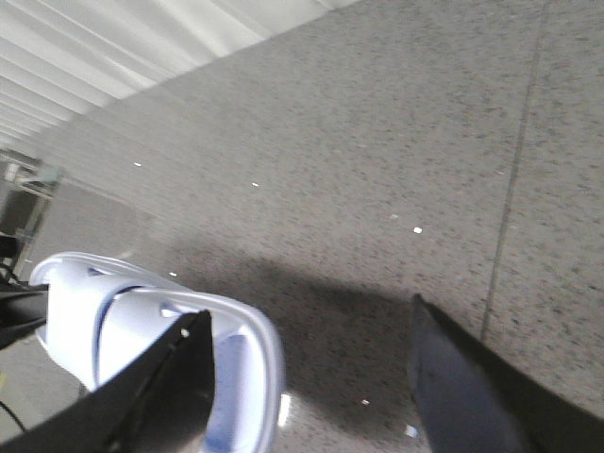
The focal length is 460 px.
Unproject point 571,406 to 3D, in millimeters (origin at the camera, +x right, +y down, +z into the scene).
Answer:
(41, 29, 71)

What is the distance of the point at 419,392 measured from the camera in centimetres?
10.6

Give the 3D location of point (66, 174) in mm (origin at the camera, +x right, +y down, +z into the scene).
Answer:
(-574, -103, 1157)

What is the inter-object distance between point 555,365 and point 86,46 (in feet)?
2.954

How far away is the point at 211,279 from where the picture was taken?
56.1 centimetres

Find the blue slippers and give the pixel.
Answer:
(105, 316)

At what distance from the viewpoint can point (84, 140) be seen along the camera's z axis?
1.159 metres

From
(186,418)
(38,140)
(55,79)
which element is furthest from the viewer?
(38,140)

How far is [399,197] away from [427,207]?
0.031m

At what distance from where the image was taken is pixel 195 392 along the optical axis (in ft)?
0.330

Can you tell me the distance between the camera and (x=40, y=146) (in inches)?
57.83

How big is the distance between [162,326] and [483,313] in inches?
8.36

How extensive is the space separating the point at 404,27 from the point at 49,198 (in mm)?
1030

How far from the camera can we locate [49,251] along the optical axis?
102.8 cm

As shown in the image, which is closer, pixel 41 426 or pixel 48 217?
pixel 41 426

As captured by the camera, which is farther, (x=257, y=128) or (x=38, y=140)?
(x=38, y=140)

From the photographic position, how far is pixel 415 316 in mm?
109

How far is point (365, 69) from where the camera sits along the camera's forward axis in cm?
50.3
